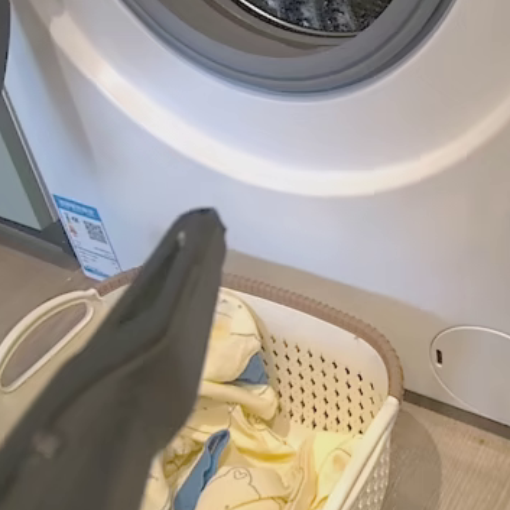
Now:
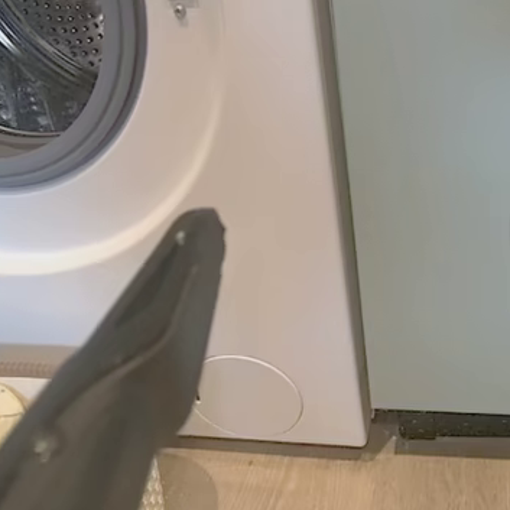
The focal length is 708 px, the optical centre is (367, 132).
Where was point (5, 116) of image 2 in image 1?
[270, 3]
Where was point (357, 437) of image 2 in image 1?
out of view
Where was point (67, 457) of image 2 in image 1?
on the gripper
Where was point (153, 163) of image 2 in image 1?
[453, 93]
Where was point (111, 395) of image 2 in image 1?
on the gripper
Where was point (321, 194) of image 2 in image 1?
out of view
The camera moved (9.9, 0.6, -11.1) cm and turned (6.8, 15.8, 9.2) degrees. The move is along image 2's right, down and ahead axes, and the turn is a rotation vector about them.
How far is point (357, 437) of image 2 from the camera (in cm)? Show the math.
In image 1: out of view, so can't triangulate
Depth by eye ≈ 66.2 cm
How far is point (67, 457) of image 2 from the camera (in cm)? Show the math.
In image 1: it moves with the camera, so can't triangulate
Depth by eye ≈ 6.6 cm
